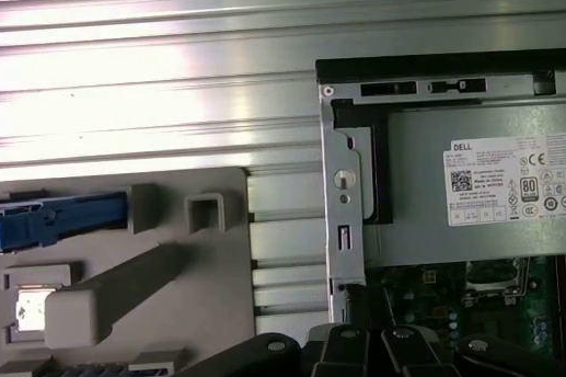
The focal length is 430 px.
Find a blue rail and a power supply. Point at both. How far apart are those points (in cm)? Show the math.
Blue rail: pixel (58, 216), depth ~ 24.8 cm
Power supply: pixel (501, 179), depth ~ 21.7 cm
Offset across the image ~ 24.5 cm
Depth offset = 24.8 - 21.7 = 3.1 cm
Straight-line distance = sqrt(offset across the image**2 + depth offset**2) = sqrt(24.5**2 + 3.1**2) = 24.7 cm
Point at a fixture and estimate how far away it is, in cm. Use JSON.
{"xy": [207, 310], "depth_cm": 36.3}
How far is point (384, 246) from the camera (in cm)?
21.4
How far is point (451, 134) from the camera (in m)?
0.217
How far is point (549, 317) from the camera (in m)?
0.353
